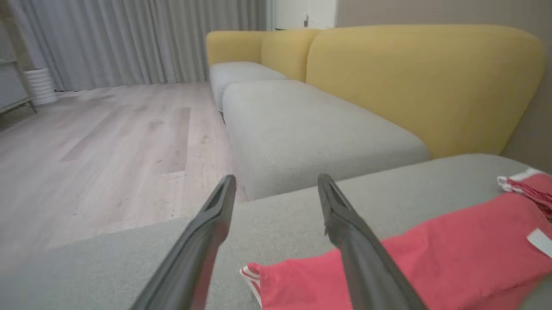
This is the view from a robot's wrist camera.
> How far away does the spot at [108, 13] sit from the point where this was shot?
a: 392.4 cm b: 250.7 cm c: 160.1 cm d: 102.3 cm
b
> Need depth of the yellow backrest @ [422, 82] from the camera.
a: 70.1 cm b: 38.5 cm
a
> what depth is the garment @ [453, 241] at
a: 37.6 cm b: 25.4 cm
b
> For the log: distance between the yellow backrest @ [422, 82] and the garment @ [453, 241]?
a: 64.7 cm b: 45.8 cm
a
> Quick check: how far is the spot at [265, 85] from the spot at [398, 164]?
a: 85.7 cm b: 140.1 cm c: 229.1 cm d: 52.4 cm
a
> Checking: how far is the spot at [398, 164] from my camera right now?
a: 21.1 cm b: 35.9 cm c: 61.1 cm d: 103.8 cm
c
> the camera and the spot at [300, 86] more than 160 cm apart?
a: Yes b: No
b
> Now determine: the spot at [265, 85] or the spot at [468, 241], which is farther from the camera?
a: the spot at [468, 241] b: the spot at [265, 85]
b
